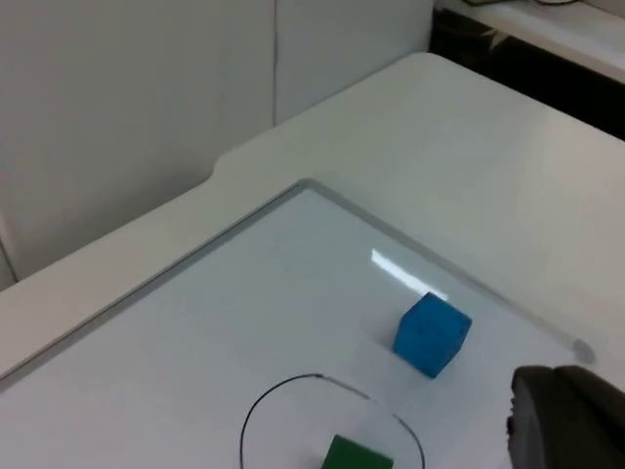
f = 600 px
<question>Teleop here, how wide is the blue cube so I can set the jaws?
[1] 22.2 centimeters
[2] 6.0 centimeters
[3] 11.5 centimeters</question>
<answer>2</answer>
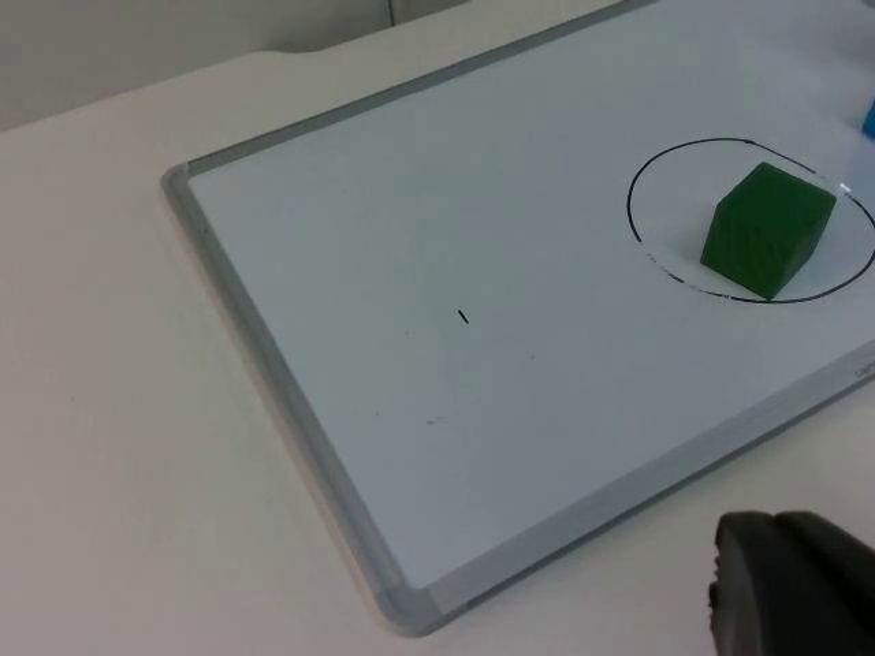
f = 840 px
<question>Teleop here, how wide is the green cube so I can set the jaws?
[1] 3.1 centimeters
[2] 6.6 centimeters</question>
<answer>2</answer>
